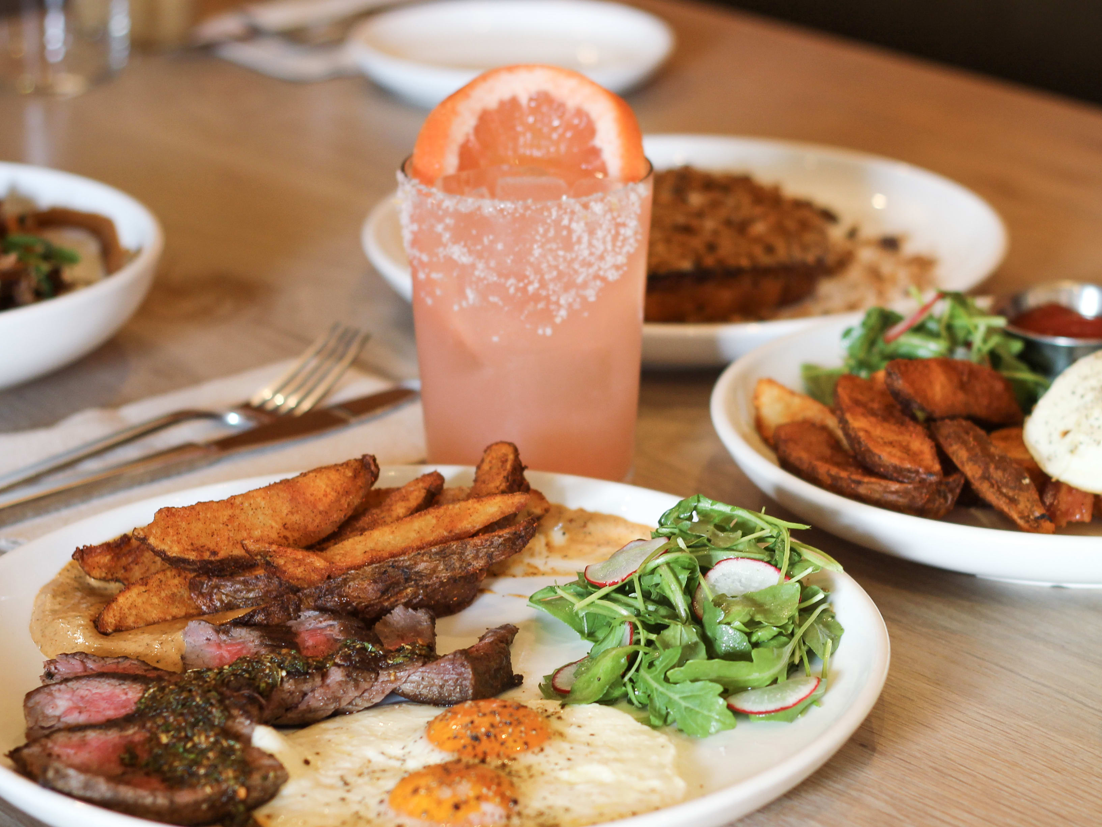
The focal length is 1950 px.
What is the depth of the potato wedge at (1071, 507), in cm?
75.5
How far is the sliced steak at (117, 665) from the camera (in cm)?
64.1
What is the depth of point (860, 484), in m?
0.75
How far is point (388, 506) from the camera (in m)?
0.72
